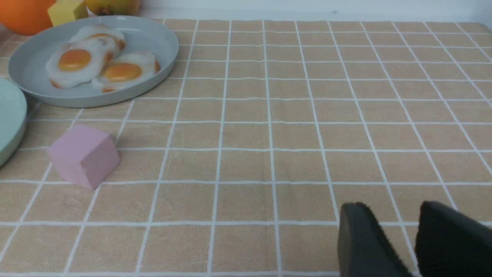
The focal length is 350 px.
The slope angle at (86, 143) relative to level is 0 degrees.
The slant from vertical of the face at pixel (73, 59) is 77 degrees.
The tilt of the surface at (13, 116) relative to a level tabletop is 18 degrees.
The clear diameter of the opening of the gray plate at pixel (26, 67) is 0.173 metres.
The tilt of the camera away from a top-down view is 48 degrees.
